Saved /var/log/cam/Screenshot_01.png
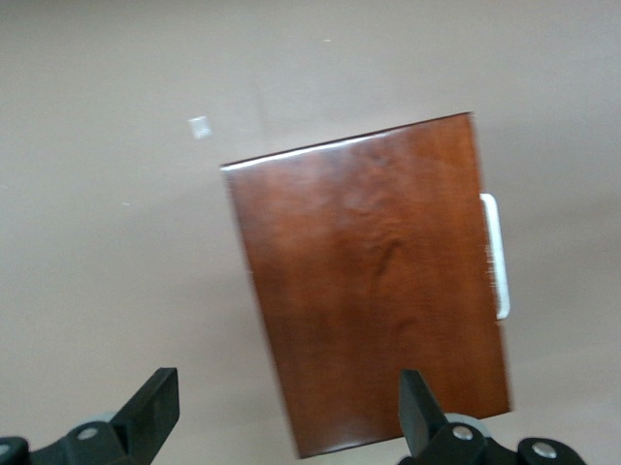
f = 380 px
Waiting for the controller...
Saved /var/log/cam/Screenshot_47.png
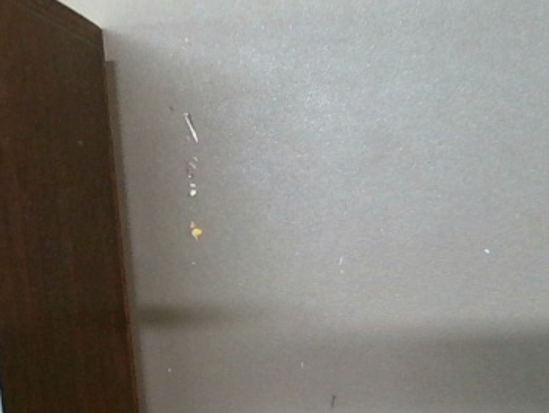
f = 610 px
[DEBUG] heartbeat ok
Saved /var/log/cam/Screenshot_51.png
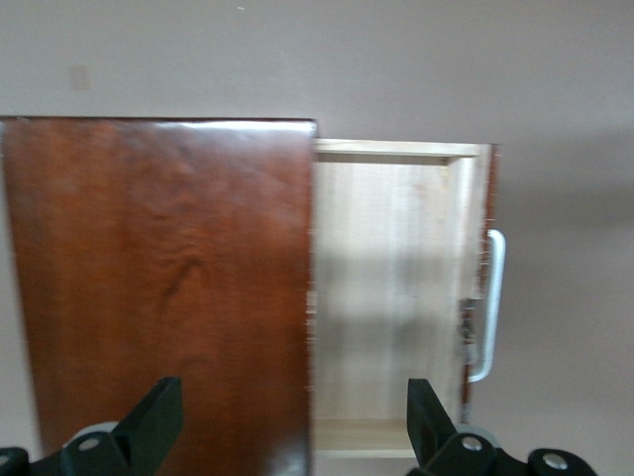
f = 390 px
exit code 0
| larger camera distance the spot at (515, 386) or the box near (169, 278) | the spot at (515, 386) |
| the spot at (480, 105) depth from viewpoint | 492 millimeters |
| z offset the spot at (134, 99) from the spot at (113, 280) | 175 millimeters |
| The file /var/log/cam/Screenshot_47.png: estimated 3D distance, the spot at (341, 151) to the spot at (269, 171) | 30 millimeters |
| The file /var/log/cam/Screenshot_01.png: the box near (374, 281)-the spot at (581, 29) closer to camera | the box near (374, 281) |
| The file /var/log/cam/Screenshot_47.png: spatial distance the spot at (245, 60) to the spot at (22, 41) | 92 millimeters |
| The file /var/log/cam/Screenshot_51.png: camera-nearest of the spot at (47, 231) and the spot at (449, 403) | the spot at (47, 231) |
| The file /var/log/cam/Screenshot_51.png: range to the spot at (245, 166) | 307 millimeters |
